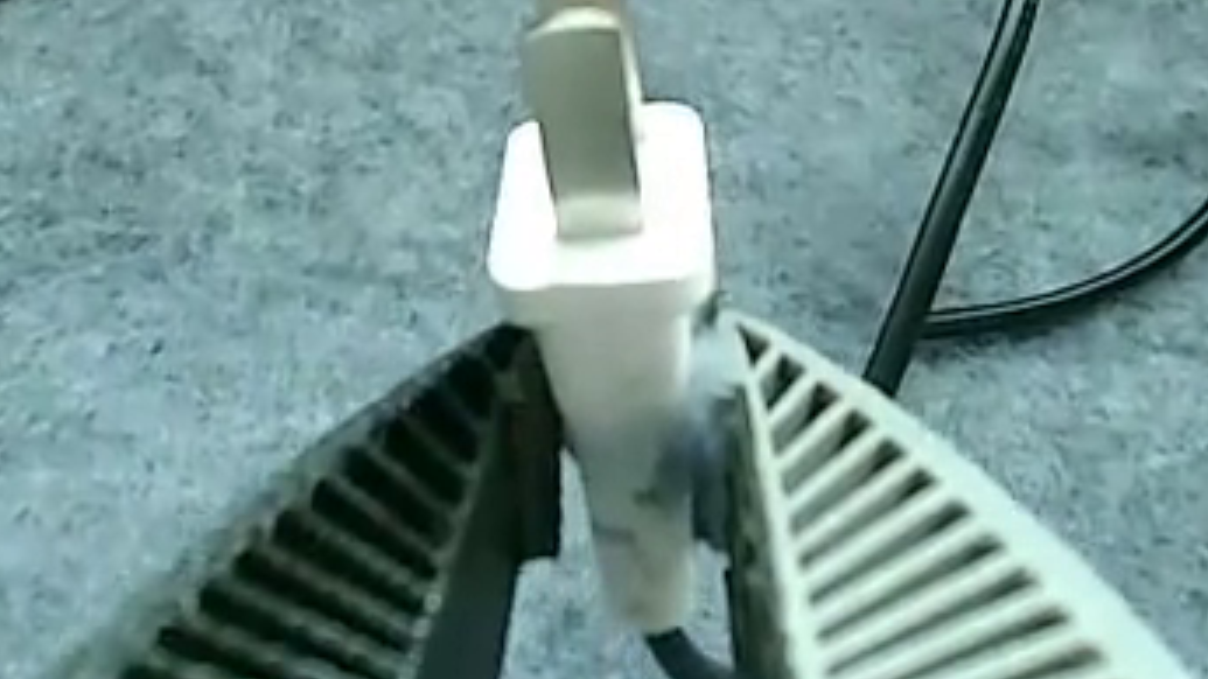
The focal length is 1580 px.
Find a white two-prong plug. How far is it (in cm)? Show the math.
Position in the image: (600, 236)
Edge pixels: (493, 277), (709, 294)
Size in the image = sqrt((709 - 493)^2 + (294 - 277)^2) = 217 px
Actual size ≈ 1.6 cm
Depth = focal length * actual size / size in the image = 1580 * 1.6 / 217 = 11.6 cm
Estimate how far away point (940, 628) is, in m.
0.093
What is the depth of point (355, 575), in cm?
9.9
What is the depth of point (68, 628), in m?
0.180
